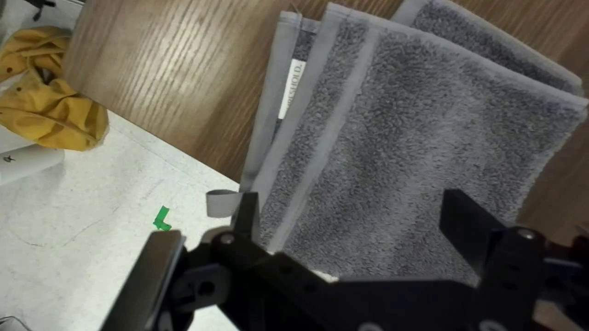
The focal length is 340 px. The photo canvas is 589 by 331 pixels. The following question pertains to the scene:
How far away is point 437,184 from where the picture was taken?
20.0 cm

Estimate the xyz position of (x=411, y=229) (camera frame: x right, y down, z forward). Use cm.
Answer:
(7.0, 3.8, 20.3)

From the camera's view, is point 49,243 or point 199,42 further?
point 49,243

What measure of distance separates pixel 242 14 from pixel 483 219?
0.166m

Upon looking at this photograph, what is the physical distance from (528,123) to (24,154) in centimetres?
114.4

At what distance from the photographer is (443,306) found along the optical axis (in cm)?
8.5

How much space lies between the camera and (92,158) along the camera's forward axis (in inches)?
39.09

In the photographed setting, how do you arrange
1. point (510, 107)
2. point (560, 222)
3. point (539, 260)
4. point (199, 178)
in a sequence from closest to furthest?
point (539, 260)
point (510, 107)
point (560, 222)
point (199, 178)

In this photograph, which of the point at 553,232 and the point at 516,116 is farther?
the point at 553,232

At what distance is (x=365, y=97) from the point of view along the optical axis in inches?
7.68

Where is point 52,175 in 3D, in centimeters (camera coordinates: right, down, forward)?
(-73.1, 2.5, 101.5)

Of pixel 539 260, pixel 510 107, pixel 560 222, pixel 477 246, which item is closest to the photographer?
pixel 539 260

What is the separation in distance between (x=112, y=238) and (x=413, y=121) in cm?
109.6

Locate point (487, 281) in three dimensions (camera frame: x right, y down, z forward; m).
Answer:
(0.048, 0.029, 0.085)

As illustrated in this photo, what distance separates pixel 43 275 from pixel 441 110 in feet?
4.390

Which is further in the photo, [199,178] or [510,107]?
[199,178]

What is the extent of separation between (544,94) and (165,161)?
943 millimetres

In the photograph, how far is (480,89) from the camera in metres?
0.187

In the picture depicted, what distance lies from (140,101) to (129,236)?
96.3cm

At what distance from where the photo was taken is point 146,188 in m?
1.000

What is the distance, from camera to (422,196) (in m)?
0.201

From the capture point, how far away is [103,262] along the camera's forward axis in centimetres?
107.4

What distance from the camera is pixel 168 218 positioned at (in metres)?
1.020
